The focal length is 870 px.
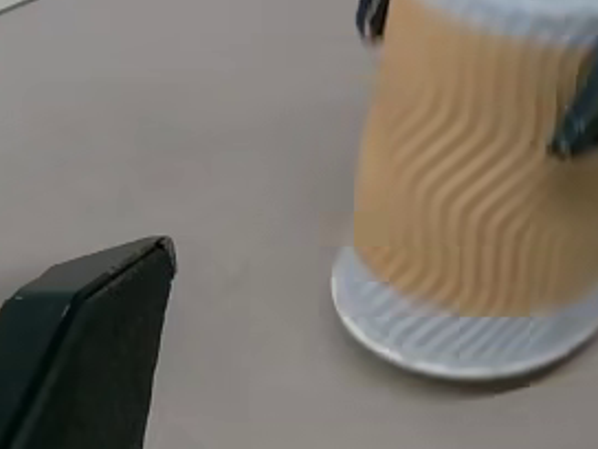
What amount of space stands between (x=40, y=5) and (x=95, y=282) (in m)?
0.290

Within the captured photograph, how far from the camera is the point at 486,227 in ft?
0.603

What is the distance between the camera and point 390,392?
8.04 inches

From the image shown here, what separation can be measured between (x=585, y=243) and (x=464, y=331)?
0.034 meters

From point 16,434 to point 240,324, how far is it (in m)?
0.159

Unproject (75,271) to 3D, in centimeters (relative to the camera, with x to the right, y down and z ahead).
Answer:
(-2.1, 0.5, 8.6)

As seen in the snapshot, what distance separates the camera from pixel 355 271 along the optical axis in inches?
8.52

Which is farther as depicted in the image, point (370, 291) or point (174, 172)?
point (174, 172)

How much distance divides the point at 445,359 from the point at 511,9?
0.275ft

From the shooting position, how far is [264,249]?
241mm

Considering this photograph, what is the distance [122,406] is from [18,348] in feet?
0.052

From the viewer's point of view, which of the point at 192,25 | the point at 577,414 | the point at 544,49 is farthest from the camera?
the point at 192,25

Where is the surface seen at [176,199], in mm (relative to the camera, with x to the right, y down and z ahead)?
(-35, -7, 258)

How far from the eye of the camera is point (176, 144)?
27.6 cm

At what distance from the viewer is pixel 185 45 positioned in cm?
31.8

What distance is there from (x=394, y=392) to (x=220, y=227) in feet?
0.241

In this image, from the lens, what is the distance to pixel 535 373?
20.5cm

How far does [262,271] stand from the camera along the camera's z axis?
236mm

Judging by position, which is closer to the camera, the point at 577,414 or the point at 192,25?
the point at 577,414

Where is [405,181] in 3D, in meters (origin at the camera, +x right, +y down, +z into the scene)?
(0.023, -0.009, 0.189)

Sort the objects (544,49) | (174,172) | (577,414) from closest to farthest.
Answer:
1. (544,49)
2. (577,414)
3. (174,172)

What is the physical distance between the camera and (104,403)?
0.080 metres

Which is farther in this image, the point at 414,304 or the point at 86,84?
the point at 86,84
